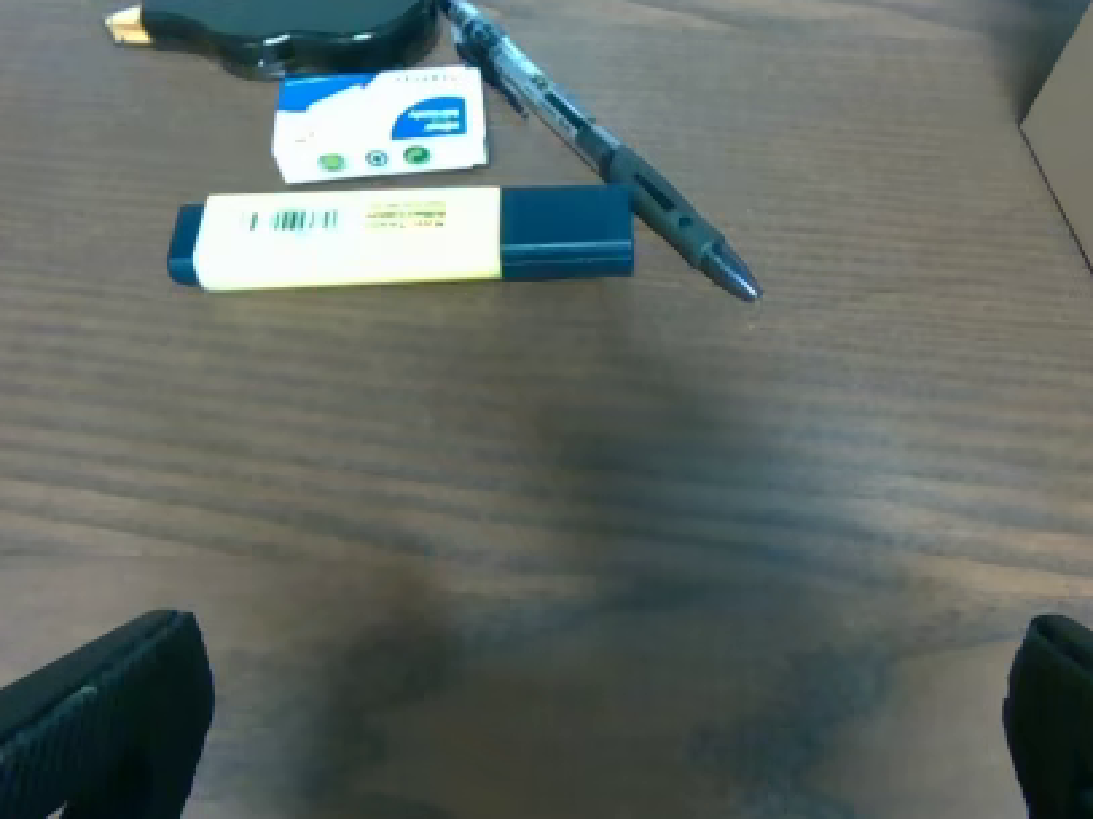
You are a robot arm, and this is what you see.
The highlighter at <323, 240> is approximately 1.0in in width.
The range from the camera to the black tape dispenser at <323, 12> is 10.0in.
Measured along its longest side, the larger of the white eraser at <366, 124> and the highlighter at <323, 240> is the highlighter.
